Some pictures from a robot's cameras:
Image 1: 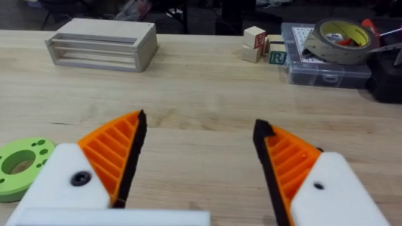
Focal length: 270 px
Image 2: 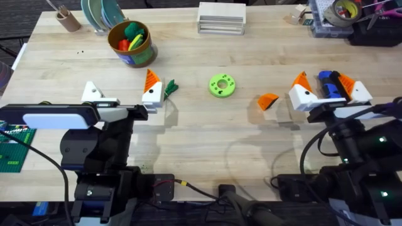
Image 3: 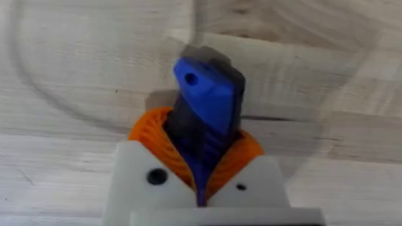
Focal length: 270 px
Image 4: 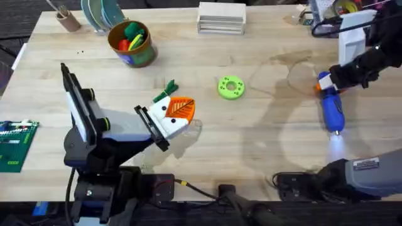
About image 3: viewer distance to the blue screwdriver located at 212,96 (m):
0.16
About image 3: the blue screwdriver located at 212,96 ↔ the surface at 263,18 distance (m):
0.06
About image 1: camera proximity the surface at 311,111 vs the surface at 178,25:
surface at 311,111
